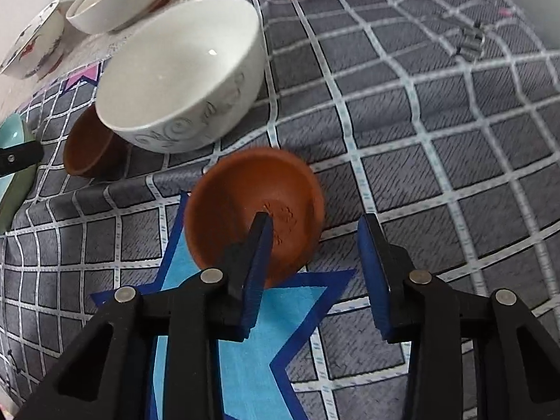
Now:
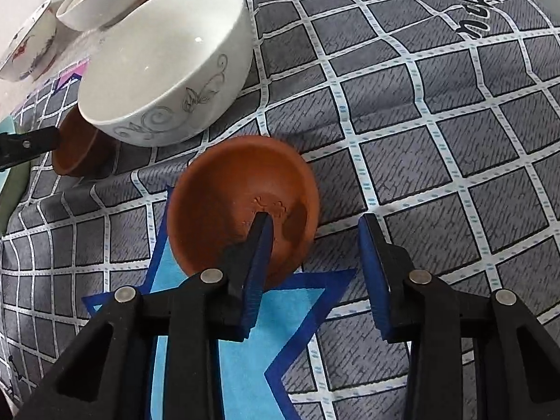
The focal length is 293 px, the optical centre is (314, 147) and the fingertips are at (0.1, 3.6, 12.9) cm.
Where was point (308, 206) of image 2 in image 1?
[313, 212]
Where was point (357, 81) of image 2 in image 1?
[361, 101]
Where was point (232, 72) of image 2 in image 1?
[247, 88]
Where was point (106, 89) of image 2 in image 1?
[123, 96]
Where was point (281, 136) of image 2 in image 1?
[290, 148]
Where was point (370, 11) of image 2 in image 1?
[373, 33]
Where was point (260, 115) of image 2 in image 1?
[271, 129]
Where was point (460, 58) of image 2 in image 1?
[455, 81]
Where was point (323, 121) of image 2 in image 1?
[329, 136]
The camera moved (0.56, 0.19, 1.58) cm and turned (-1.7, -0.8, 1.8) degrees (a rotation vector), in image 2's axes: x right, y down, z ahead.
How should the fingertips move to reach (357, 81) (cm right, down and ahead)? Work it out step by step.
Match in image 1: (361, 101)
Lens distortion: small
With the camera's turn undone = (361, 101) rotated by (1.7, 0.8, -1.8) degrees = (364, 90)
Shift in y = 90 - 81 = 9 px, too small to triangulate
Depth by eye ≈ 14.9 cm
Right of the camera = (x - centre x) · depth / focal length = (357 - 314) · 14.9 / 293 = 2.2 cm
Down from the camera = (y - centre y) · depth / focal length = (81 - 147) · 14.9 / 293 = -3.4 cm
From the fingertips = (right, down, depth) - fingertips = (2.2, -3.4, 14.9) - (0.1, 3.6, 12.9) = (2.1, -7.0, 2.0) cm
Between the fingers? no
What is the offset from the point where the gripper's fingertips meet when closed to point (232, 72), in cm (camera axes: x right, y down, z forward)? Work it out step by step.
Match in image 1: (247, 88)
Lens distortion: too large to triangulate
Depth by eye ≈ 14.3 cm
Right of the camera ≈ -4.2 cm
Down from the camera ≈ -3.8 cm
From the fingertips = (right, down, depth) - fingertips = (-4.2, -3.8, 14.3) - (0.1, 3.6, 12.9) = (-4.3, -7.4, 1.4) cm
Between the fingers? no
